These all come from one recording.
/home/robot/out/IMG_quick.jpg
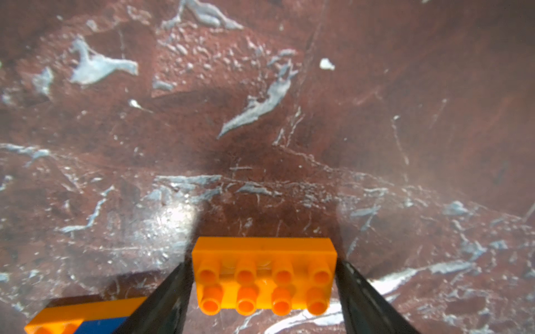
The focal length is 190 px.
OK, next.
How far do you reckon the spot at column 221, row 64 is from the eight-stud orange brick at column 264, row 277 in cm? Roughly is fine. 8 centimetres
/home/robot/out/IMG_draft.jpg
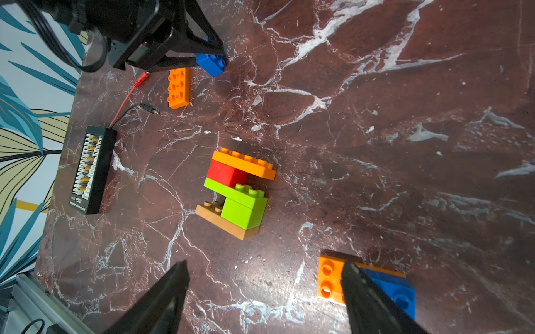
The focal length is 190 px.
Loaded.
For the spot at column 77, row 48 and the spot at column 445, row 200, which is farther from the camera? the spot at column 77, row 48
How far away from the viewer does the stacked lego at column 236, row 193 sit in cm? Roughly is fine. 18 centimetres
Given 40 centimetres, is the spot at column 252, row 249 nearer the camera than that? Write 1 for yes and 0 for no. 1
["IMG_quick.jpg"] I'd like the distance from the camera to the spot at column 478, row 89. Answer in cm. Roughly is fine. 7 centimetres
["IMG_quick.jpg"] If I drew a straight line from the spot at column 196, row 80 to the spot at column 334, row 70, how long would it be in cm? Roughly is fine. 5 centimetres
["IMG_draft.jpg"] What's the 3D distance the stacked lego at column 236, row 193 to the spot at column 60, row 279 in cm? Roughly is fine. 43 centimetres
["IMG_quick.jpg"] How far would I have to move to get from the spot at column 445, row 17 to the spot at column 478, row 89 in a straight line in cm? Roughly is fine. 3 centimetres
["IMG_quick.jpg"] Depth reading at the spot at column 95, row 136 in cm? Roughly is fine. 8 centimetres
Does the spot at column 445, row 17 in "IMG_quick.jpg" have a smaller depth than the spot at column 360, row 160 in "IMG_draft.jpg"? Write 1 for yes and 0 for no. 1
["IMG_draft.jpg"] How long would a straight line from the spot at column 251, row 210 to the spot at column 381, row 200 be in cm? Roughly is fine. 11 centimetres
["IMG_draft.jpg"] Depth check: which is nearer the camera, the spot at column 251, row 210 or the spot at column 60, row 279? the spot at column 251, row 210
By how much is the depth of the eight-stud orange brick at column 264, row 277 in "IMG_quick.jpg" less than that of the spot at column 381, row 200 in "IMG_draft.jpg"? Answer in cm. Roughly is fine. 8 centimetres
